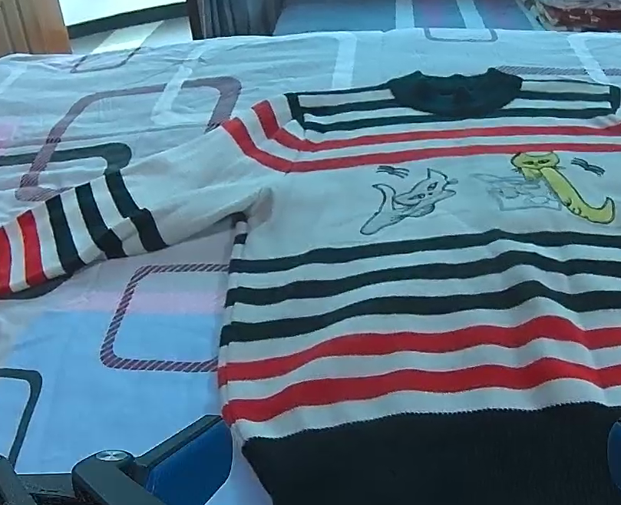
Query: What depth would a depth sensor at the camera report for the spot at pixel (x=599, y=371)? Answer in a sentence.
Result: From the viewpoint of this photo, the spot at pixel (x=599, y=371) is 13.5 in away.
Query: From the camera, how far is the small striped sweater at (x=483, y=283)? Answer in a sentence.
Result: The image puts the small striped sweater at (x=483, y=283) at a depth of 16.2 in.
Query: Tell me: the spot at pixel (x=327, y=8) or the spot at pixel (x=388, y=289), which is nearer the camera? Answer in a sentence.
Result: Depth-wise, of the spot at pixel (x=327, y=8) and the spot at pixel (x=388, y=289), the nearer is the spot at pixel (x=388, y=289).
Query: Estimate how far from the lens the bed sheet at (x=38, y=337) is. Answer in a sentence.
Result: The bed sheet at (x=38, y=337) appears at a camera distance of 17.3 in.
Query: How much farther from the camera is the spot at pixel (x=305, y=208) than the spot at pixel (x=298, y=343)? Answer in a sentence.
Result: Taking the spot at pixel (x=298, y=343) as the reference, the spot at pixel (x=305, y=208) is farther away by 4.4 in.
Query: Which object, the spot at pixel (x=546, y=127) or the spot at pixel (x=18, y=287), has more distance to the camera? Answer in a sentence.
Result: As for the spot at pixel (x=546, y=127) and the spot at pixel (x=18, y=287), the farther away is the spot at pixel (x=546, y=127).
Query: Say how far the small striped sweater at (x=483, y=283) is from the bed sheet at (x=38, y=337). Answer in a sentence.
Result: Going straight from the small striped sweater at (x=483, y=283) to the bed sheet at (x=38, y=337) covers 14.3 in.
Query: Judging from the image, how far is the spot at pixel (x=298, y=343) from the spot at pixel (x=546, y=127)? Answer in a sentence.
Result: A string stretched from the spot at pixel (x=298, y=343) to the spot at pixel (x=546, y=127) would measure 14.6 in.
